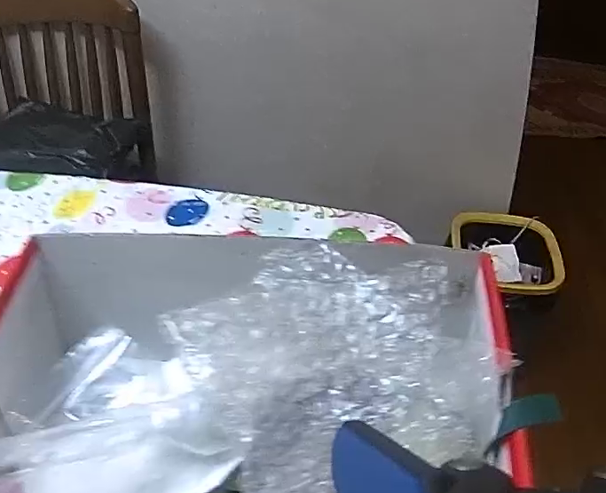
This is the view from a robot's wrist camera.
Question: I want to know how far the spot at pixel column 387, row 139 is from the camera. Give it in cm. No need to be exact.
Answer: 132 cm

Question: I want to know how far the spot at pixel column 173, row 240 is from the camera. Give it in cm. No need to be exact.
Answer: 38 cm

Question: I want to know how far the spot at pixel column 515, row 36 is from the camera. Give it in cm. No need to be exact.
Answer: 116 cm

